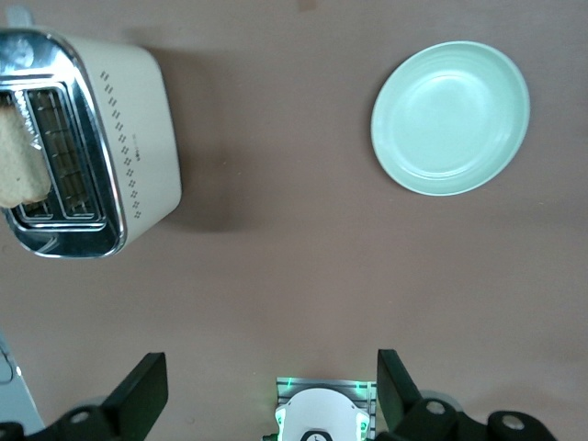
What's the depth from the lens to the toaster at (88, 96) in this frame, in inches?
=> 13.9 in
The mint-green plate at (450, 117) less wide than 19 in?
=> yep
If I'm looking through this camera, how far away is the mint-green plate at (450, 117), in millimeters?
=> 481 mm
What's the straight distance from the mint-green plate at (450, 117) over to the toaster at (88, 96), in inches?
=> 17.2 in
